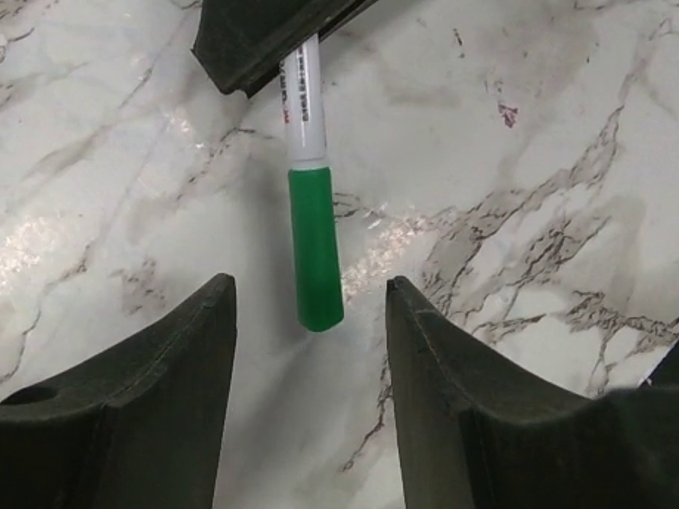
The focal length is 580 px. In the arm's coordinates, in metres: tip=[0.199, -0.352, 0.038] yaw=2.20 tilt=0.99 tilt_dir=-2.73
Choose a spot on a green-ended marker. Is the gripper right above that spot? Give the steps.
Green-ended marker: pixel (321, 307)
Where the gripper would land: (311, 290)
Gap right in the picture ≈ 0.003 m
Gap up in the picture ≈ -0.005 m
Picture right, in the arm's axes = (cos(yaw), sin(yaw)) = (cos(2.20), sin(2.20)) = (-0.589, 0.808)
Picture up, in the arm's axes = (-sin(yaw), cos(yaw)) = (-0.808, -0.589)
Move = gap right × picture right + gap up × picture up = 0.003 × (-0.589, 0.808) + (-0.005) × (-0.808, -0.589) = (0.002, 0.005) m
New position = tip + move = (0.199, -0.352) + (0.002, 0.005) = (0.201, -0.347) m
Distance to move = √(0.002² + 0.005²) = 0.005 m
Lined up (within 0.02 m)? 0.005 < 0.02, so yes
